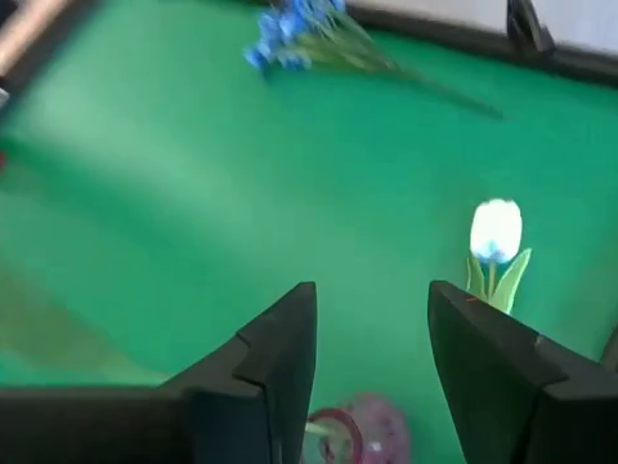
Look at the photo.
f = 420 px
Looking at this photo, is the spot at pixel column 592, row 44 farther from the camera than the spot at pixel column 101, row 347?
No.

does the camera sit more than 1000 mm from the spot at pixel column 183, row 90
No.

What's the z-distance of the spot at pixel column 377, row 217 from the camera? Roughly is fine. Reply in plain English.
Depth: 373 mm.

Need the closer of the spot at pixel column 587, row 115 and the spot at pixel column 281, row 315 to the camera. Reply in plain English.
I'd say the spot at pixel column 281, row 315.

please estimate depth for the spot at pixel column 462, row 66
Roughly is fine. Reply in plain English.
It's 394 mm away.

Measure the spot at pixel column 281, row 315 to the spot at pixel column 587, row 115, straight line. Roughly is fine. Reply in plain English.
359 mm or so.

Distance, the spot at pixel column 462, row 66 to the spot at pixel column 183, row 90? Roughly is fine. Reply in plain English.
It's about 347 mm.

